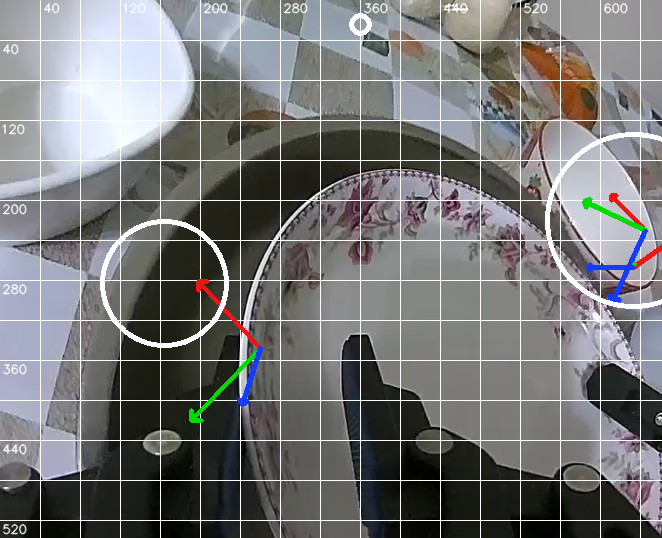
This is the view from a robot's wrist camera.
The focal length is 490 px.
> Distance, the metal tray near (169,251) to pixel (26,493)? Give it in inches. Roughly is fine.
3
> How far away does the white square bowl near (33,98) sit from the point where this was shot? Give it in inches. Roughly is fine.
7
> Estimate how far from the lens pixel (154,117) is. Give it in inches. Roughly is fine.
6
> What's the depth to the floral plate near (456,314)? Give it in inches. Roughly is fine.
7
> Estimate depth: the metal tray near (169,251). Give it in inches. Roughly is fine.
5
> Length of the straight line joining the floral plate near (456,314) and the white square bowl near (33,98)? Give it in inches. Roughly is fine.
8
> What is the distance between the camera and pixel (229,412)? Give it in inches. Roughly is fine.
4
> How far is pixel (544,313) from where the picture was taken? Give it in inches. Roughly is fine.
8
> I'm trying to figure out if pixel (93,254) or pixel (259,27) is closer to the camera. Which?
pixel (93,254)
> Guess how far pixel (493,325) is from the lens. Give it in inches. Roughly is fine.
8
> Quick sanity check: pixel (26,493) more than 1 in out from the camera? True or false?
True
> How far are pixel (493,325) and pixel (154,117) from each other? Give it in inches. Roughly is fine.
6
